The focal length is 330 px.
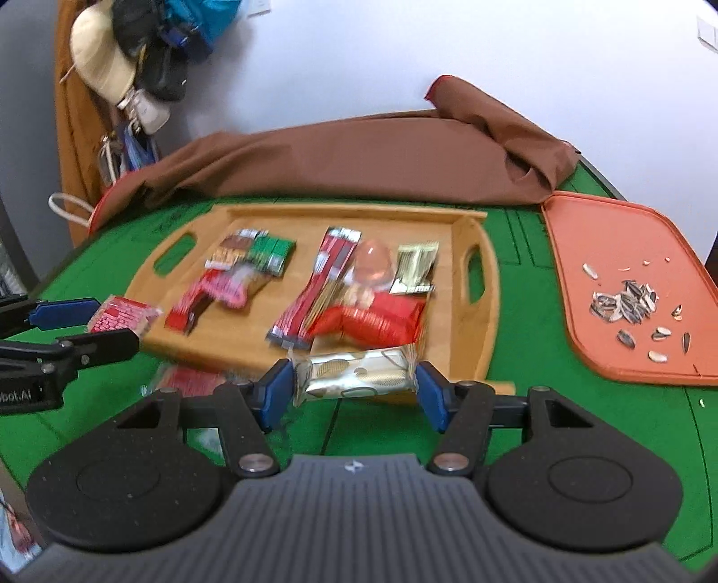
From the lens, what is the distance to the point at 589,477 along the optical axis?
0.142 feet

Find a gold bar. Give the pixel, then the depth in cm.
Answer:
(357, 373), 14.2 cm

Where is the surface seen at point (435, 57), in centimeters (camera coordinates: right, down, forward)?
(22.0, -63.5, 75.0)

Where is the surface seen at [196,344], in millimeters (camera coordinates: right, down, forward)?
(-128, 46, 245)

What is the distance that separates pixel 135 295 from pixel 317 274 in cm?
20.0

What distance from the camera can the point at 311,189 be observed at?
490 mm

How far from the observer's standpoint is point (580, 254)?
0.34m

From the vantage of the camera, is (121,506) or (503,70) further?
(503,70)

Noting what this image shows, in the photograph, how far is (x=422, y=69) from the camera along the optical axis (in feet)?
2.57

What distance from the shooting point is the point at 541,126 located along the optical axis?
78.2cm

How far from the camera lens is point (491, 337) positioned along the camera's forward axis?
8.68 inches

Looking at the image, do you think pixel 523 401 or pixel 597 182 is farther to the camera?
pixel 597 182

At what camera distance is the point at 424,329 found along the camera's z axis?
246 millimetres

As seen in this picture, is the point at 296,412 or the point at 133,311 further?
the point at 296,412

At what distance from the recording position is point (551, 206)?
1.404 feet

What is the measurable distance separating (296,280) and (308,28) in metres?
0.88

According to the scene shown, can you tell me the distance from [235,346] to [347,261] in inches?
5.34

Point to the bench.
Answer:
(645,415)

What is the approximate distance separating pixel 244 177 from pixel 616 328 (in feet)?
1.83
